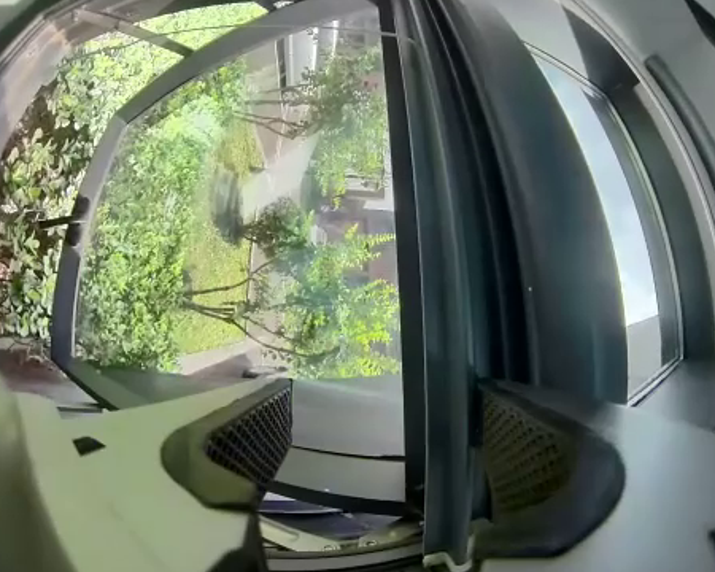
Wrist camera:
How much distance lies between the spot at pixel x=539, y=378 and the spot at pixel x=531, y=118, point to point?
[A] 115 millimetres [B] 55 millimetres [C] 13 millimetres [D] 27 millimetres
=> [A]
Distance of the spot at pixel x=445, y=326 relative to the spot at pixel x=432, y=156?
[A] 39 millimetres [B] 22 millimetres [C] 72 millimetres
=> [C]
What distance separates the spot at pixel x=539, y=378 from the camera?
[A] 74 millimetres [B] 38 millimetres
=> [A]
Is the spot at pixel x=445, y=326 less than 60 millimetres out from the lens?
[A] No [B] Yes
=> [A]
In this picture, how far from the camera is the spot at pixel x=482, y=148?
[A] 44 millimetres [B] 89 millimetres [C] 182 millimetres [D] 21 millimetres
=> [B]
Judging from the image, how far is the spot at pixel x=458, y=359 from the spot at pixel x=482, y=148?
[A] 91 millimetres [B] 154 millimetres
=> [A]
